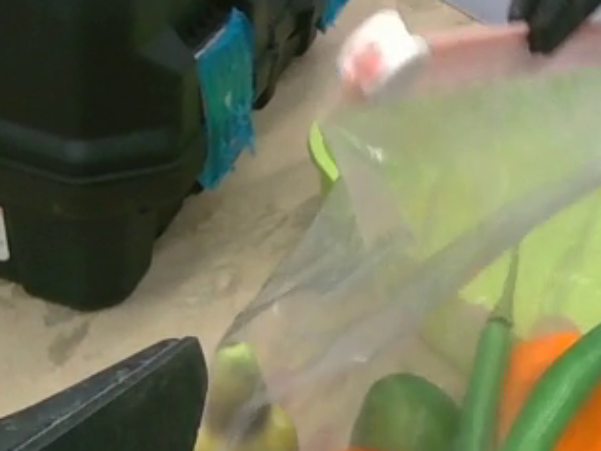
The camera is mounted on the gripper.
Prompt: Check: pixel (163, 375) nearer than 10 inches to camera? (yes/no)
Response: Yes.

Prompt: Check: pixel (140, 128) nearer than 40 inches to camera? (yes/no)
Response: Yes.

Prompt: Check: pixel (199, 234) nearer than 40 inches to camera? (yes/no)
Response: Yes.

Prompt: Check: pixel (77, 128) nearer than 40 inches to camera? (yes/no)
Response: Yes.

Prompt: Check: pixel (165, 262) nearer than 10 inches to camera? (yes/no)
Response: No.

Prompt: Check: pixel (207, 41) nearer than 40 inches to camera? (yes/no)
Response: Yes.

